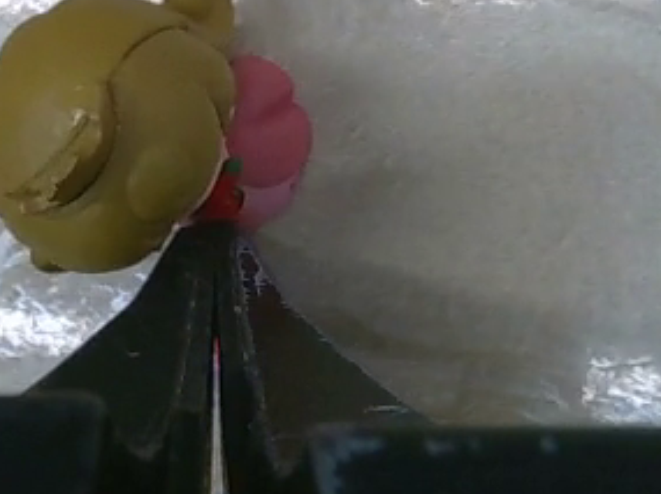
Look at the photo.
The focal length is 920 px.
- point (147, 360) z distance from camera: 9.0 cm
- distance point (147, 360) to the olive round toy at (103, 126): 3.2 cm
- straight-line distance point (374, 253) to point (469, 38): 3.7 cm
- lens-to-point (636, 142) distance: 13.9 cm
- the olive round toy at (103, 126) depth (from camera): 10.7 cm
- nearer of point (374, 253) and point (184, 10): Point (184, 10)
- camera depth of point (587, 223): 14.2 cm
